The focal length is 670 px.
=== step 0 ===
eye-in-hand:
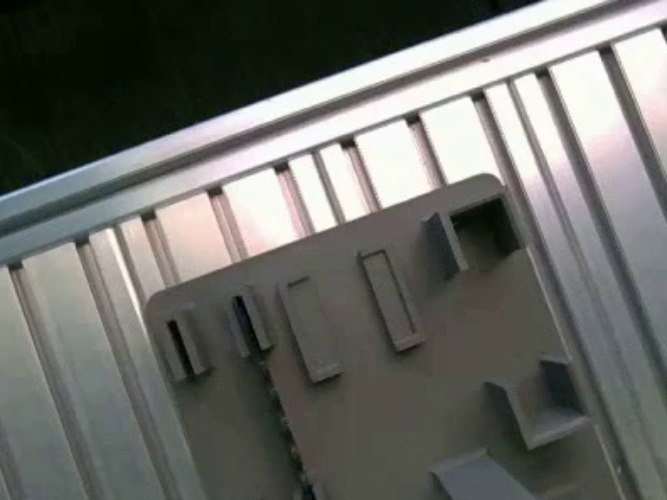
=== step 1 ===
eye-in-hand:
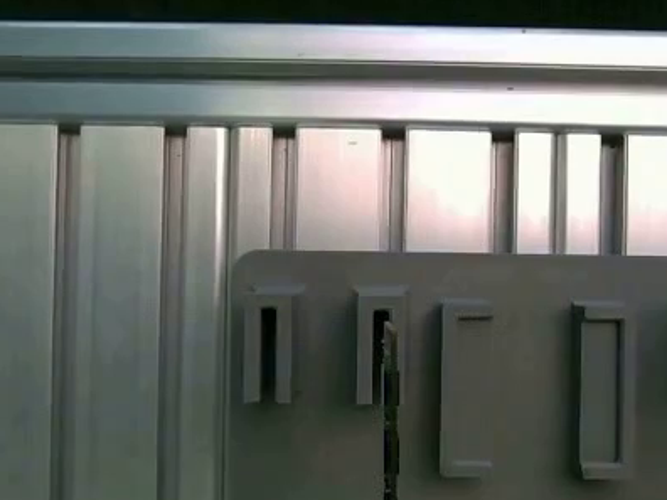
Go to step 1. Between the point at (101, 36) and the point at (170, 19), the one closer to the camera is the point at (101, 36).
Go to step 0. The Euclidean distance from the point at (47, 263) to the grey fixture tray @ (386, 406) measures 0.204 m.
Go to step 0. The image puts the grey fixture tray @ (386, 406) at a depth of 0.357 m.
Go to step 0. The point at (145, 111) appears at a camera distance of 1.200 m.
